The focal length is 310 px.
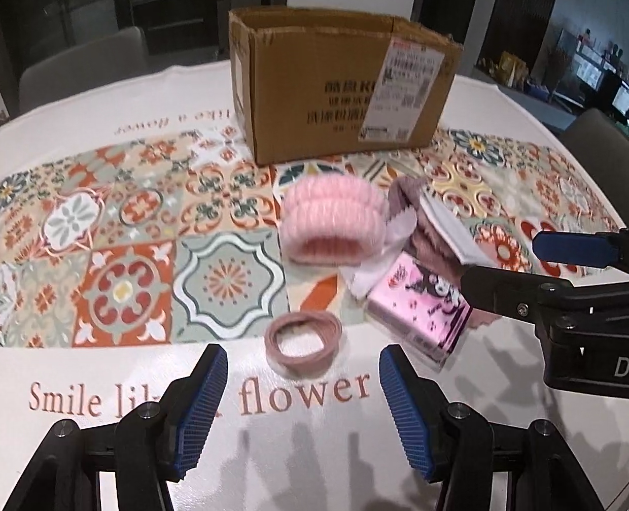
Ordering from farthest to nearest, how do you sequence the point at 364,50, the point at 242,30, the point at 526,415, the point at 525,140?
the point at 525,140 > the point at 364,50 > the point at 242,30 > the point at 526,415

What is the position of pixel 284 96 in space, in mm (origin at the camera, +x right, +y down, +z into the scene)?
(-26, -146, 259)

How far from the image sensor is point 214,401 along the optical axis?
9.7 centimetres

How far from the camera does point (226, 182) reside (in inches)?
12.01

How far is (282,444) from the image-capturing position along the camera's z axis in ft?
0.554

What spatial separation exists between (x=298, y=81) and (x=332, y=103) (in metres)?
0.046

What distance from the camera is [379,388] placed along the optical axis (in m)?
0.196

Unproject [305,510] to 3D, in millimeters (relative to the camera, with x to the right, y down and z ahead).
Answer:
(-4, 154, 143)

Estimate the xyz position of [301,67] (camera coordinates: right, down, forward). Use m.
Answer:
(-0.010, -0.166, 0.239)

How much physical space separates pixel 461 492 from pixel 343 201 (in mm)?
189

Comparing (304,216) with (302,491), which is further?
(304,216)

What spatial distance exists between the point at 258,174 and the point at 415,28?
0.940 feet

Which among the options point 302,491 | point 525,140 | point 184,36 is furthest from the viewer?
point 184,36

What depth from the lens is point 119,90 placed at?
469 mm

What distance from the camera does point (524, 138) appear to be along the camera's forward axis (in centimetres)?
47.6

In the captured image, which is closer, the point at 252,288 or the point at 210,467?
the point at 210,467

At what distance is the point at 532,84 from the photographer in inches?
72.97

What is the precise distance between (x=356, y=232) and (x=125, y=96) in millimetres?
533

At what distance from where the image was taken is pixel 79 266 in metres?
0.230

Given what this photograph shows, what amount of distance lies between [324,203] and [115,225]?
0.208m

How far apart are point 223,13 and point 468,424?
1.762 metres

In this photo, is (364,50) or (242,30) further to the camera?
(364,50)

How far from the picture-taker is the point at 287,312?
8.18 inches
